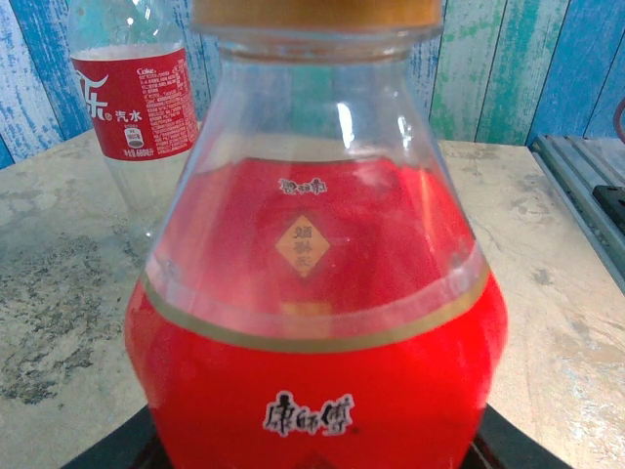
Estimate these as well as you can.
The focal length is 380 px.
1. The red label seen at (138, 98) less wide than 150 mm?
yes
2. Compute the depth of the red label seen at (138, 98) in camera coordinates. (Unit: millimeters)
approximately 236 mm
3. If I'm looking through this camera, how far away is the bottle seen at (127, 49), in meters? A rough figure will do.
approximately 0.22 m
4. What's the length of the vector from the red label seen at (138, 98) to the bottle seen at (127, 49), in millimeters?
approximately 28 mm
